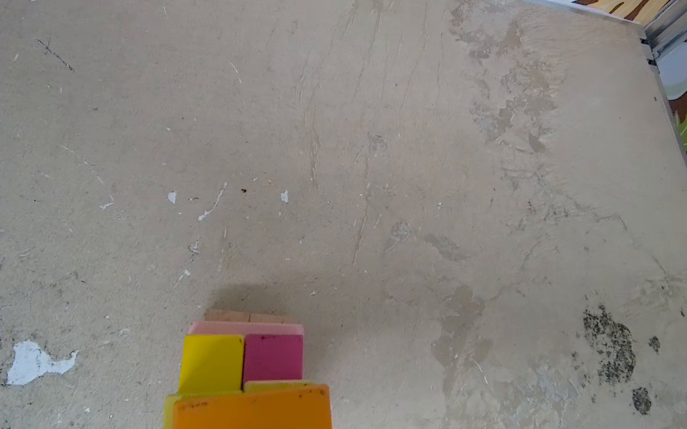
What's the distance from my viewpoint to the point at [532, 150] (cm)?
Looks like 35 centimetres.

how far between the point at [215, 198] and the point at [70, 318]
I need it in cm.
About 10 centimetres.

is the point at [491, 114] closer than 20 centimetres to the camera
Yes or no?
no

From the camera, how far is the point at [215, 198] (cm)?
I'd estimate 26 centimetres.

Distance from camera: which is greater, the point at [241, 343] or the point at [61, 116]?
The point at [61, 116] is more distant.

